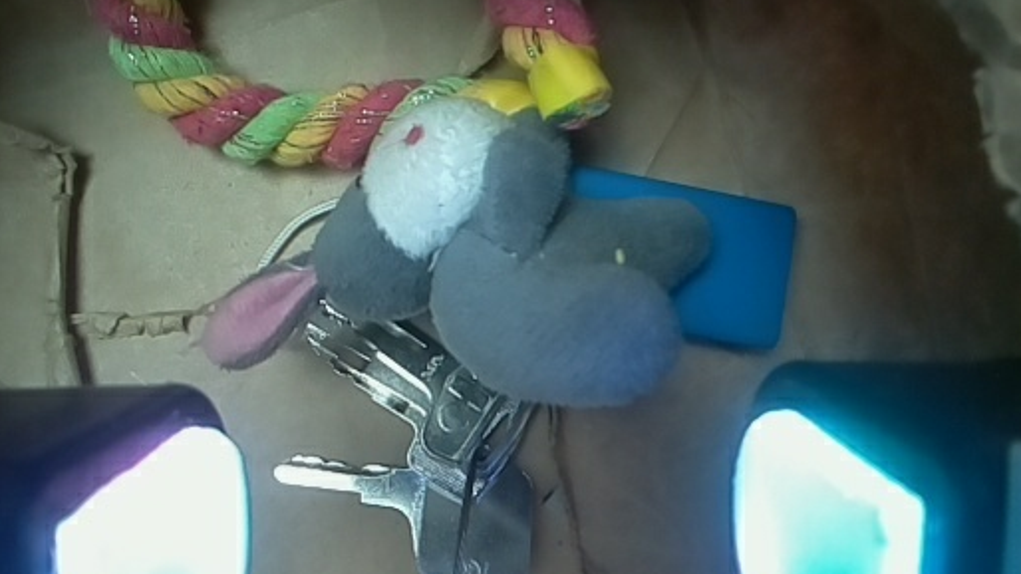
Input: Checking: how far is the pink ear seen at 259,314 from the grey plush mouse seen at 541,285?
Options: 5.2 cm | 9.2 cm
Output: 5.2 cm
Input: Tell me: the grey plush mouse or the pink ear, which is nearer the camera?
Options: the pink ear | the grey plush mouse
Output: the grey plush mouse
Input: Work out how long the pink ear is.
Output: 2.3 cm.
